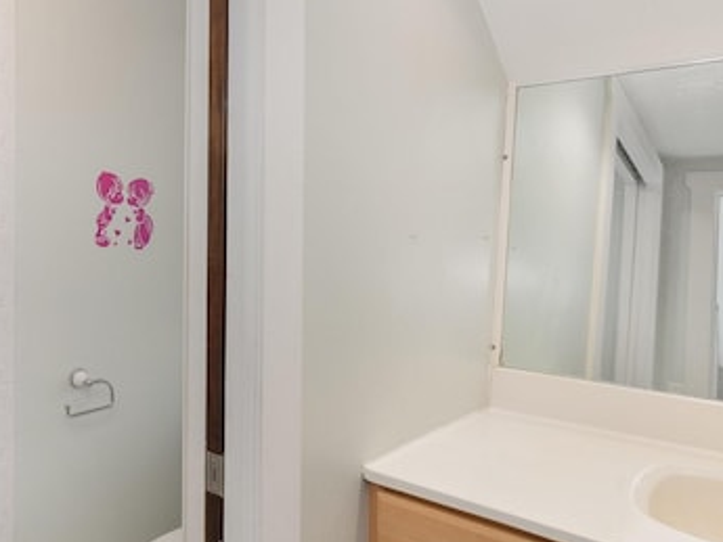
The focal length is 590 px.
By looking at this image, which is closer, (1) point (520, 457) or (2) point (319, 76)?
(2) point (319, 76)

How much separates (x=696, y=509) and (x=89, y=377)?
1592 millimetres

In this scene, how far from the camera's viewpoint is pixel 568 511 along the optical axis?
1094 mm

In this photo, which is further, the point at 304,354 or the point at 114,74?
the point at 114,74

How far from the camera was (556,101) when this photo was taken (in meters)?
1.62

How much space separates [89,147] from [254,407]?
3.96 feet

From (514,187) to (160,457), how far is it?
149cm

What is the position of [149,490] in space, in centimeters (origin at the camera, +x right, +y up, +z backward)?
(-74, -76, -206)

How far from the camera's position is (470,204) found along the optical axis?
60.5 inches

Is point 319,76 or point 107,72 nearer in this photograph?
point 319,76

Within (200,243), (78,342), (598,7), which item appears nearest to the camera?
(200,243)

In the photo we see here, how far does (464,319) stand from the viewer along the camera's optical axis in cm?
154

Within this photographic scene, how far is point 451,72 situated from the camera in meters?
1.41

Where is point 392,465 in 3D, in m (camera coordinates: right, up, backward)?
(0.05, -0.38, -1.24)

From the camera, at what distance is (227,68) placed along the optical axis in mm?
929

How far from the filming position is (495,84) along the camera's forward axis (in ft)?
5.29

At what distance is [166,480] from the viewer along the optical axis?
2.12 metres

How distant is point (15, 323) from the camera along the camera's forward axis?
5.22 feet

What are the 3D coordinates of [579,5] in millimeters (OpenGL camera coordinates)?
(510, 636, -1435)

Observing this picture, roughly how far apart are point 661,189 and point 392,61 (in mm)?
763

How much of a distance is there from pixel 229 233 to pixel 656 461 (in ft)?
3.39

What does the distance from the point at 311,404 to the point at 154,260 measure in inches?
45.2

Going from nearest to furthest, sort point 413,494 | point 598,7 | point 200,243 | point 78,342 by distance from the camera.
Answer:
point 200,243 < point 413,494 < point 598,7 < point 78,342
